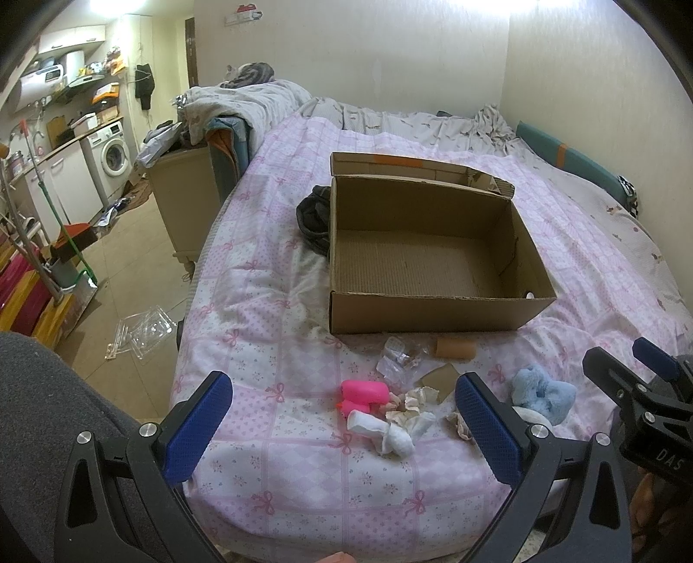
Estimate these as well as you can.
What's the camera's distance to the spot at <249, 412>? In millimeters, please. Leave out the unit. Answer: 230
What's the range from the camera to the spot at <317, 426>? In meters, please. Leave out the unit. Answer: 0.23
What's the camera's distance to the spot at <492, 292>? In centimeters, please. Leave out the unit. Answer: 36
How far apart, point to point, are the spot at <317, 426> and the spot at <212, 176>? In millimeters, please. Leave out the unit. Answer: 782
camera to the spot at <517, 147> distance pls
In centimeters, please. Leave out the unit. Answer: 107
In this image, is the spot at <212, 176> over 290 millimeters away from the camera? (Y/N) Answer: Y
